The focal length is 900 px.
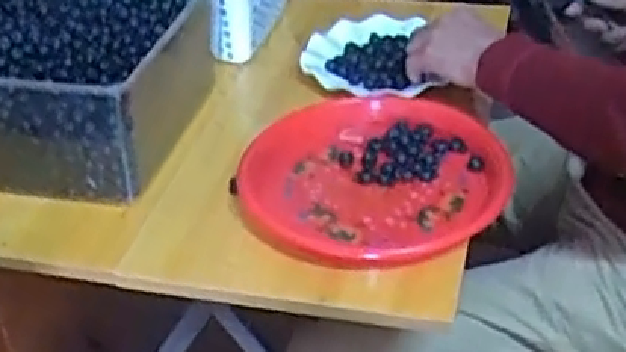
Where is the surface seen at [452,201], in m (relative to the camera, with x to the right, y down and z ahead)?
(0.131, 0.024, 0.839)

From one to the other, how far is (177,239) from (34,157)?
159 mm

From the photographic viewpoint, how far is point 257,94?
111.0 cm

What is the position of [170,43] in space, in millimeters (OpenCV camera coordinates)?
(-155, -144, 976)

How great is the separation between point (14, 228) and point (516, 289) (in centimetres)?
48.4

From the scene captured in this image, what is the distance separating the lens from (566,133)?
0.81m

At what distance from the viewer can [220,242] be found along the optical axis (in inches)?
34.25

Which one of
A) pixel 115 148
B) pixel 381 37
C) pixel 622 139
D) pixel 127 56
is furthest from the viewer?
pixel 381 37

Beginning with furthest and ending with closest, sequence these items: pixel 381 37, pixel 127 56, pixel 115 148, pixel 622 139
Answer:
pixel 381 37, pixel 127 56, pixel 115 148, pixel 622 139

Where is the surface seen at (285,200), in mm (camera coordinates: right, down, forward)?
(-26, 23, 848)

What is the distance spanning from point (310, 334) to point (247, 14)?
0.39 metres

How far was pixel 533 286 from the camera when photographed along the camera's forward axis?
86.3 cm

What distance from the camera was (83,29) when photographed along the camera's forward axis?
38.22 inches

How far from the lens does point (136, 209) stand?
2.861ft

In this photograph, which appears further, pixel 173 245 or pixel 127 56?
pixel 127 56

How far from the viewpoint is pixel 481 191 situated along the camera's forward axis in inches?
32.90

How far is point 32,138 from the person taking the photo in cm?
84.7

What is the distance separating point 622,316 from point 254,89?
511 mm

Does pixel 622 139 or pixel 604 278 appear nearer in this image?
pixel 622 139

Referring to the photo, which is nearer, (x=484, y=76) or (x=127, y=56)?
(x=484, y=76)

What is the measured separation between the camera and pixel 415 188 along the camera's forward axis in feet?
2.80

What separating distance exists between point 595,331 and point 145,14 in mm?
575

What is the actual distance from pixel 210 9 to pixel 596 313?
1.721ft
